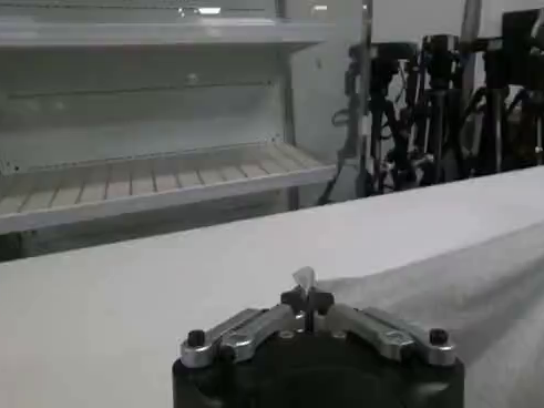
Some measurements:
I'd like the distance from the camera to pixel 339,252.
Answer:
That's 0.453 m.
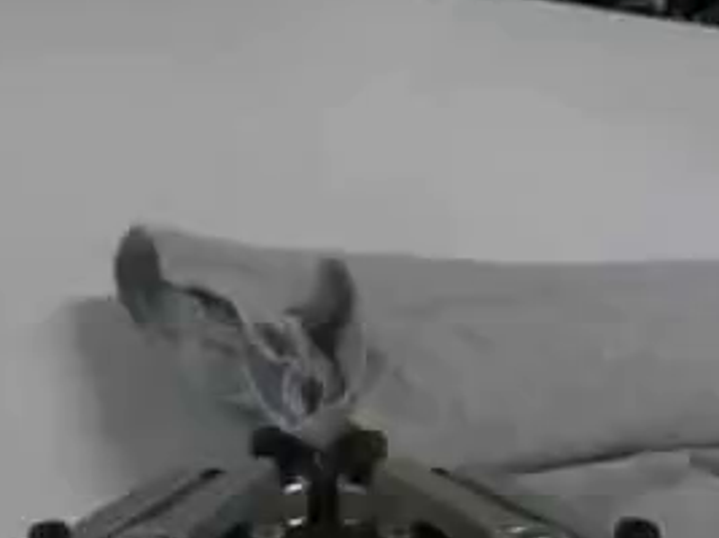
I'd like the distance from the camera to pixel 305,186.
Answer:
That's 0.375 m.
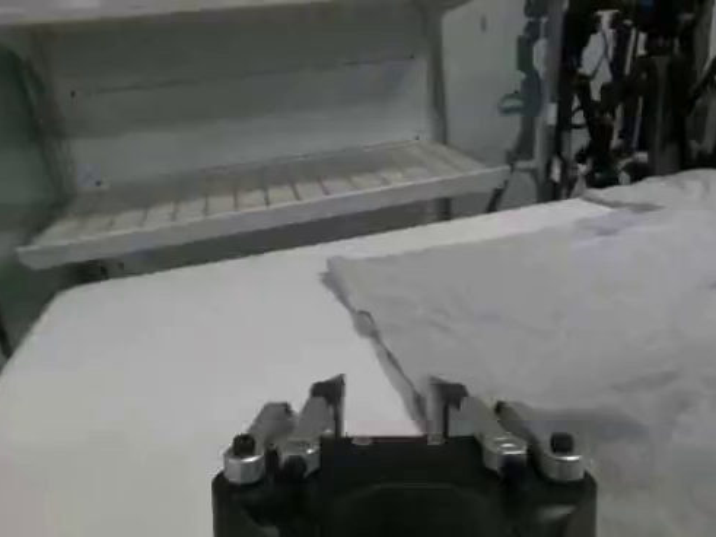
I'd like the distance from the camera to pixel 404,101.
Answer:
That's 1.240 m.
